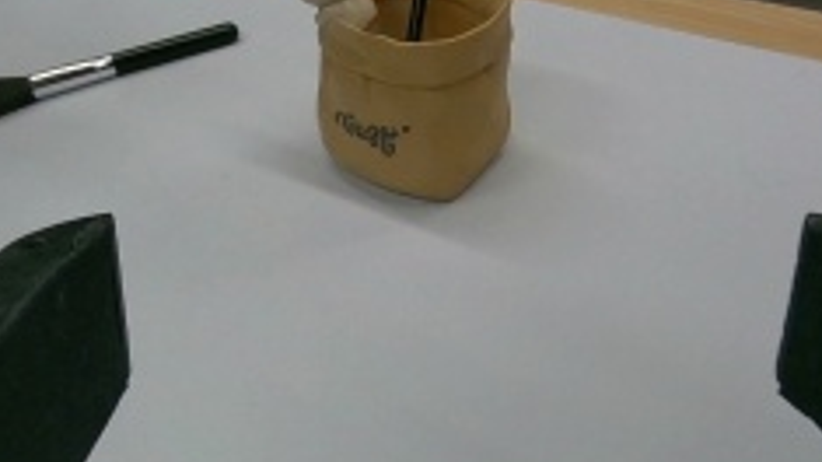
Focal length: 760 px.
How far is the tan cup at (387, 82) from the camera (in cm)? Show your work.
Real size ≈ 7.6 cm
Edge pixels: (320, 82), (505, 82)
Size in pixels = 505 - 320 = 185 px
Distance from the camera = focal length · real size / size in pixels = 760 · 7.6 / 185 = 31.2 cm
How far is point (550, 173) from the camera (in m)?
0.332
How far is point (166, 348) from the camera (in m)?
0.275
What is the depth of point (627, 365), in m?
0.253
